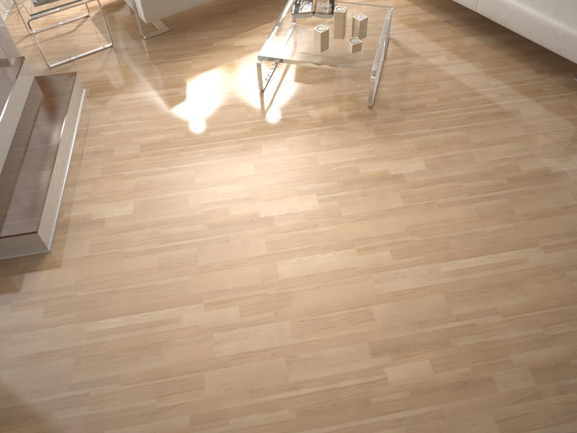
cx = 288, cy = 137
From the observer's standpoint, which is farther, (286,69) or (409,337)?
(286,69)

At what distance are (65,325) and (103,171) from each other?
33.4 inches

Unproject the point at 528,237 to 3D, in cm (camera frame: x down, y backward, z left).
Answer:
(45, -223, -109)

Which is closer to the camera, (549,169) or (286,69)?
(549,169)

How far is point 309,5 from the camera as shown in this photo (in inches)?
126

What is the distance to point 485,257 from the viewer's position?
2169 millimetres

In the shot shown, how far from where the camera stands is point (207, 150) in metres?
2.71

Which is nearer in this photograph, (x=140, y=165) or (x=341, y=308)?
(x=341, y=308)

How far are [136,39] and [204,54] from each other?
566mm

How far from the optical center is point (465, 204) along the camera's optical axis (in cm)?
238

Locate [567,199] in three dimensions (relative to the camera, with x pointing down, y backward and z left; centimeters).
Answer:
(30, -238, -135)

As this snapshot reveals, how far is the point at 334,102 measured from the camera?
2.96 metres

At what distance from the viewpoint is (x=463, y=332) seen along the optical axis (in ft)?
6.35

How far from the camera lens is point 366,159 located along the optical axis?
262 centimetres

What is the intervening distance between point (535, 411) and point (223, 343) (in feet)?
3.77

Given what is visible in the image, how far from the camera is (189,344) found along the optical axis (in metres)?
1.94

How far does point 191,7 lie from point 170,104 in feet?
2.73

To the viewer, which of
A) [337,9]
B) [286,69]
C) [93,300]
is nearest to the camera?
[93,300]

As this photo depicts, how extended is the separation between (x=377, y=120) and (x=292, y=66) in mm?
730

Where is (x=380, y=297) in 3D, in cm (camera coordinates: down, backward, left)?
(67, -205, -38)

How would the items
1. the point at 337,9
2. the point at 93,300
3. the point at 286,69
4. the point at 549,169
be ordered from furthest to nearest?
the point at 286,69
the point at 337,9
the point at 549,169
the point at 93,300

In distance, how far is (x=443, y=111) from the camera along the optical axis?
2.87 metres

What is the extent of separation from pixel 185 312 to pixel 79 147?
1240 mm
